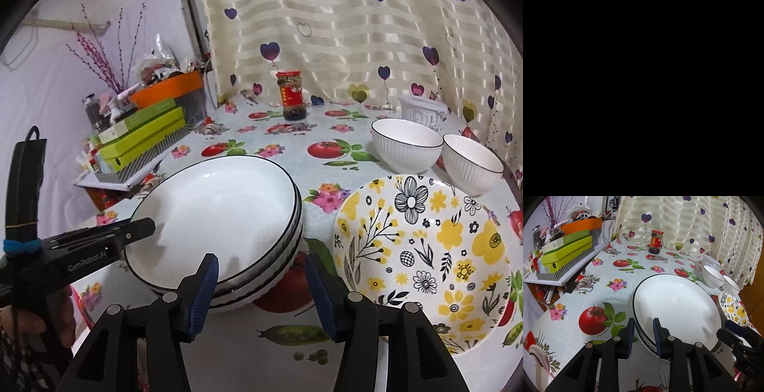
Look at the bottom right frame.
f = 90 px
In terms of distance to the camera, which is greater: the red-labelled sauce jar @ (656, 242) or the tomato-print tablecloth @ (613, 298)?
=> The red-labelled sauce jar.
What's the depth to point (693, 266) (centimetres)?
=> About 44 cm.
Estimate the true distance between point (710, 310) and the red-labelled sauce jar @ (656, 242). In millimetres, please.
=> About 420 mm.
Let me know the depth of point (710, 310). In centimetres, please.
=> About 16 cm.
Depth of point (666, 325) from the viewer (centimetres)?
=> About 15 cm.
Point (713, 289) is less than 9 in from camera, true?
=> No.
